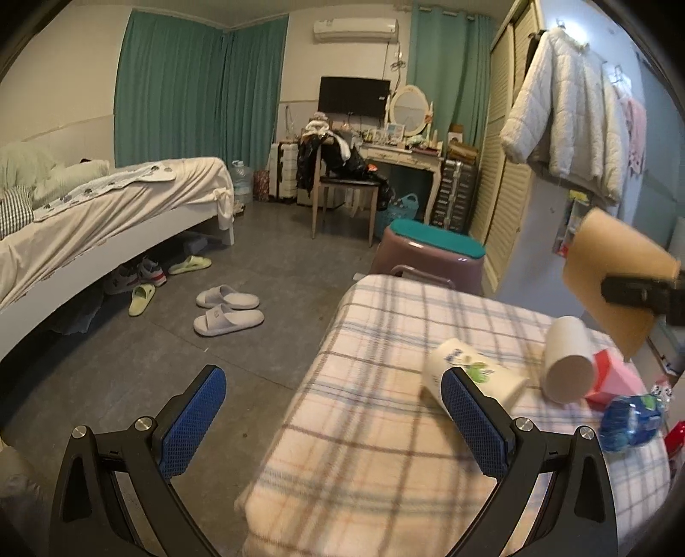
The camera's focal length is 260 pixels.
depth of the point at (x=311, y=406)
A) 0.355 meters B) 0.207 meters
B
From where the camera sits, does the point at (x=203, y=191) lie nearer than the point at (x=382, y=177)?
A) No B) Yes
B
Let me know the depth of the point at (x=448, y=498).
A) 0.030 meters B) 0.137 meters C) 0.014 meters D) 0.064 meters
B
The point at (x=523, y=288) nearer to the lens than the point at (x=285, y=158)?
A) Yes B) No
A
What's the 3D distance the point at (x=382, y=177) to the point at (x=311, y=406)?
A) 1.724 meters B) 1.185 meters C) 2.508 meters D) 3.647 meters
A
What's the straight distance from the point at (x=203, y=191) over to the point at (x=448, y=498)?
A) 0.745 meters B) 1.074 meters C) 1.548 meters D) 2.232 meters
C
